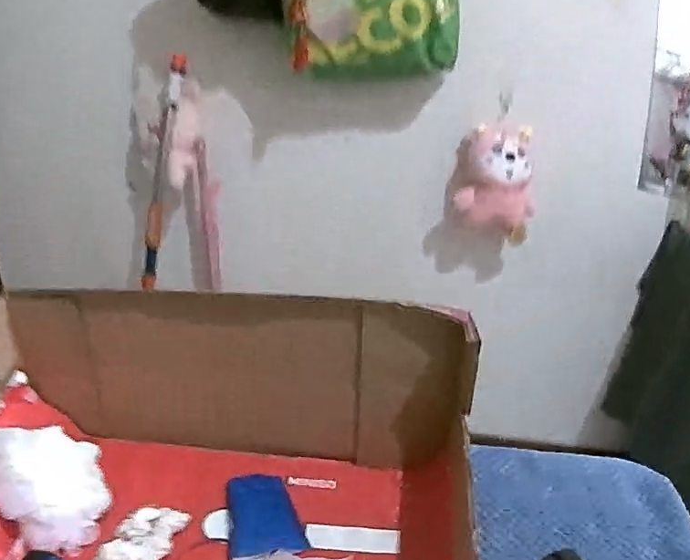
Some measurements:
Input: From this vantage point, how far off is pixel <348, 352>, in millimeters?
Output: 379 millimeters.
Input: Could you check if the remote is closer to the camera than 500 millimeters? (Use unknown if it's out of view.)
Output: unknown
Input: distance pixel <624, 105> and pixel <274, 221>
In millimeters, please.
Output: 871 millimeters.
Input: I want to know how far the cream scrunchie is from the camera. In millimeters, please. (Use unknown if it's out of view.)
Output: 298 millimeters.
